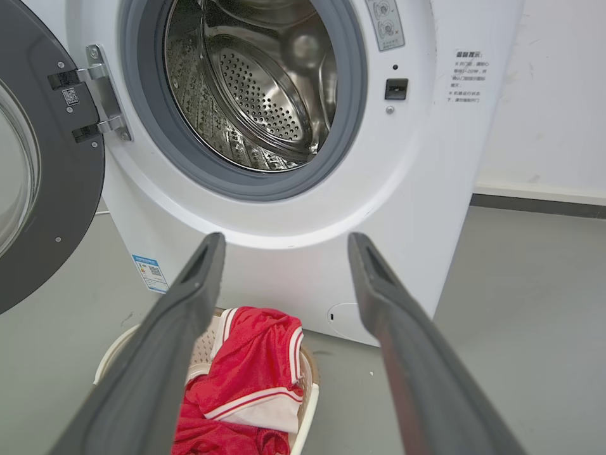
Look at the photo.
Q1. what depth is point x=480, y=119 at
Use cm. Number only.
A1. 32.2

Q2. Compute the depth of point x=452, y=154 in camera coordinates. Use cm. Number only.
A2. 35.0

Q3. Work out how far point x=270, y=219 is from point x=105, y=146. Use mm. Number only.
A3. 302

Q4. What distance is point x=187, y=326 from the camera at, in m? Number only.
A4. 0.078

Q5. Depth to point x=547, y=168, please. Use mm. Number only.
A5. 872

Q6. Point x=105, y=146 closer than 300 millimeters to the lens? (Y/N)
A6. N

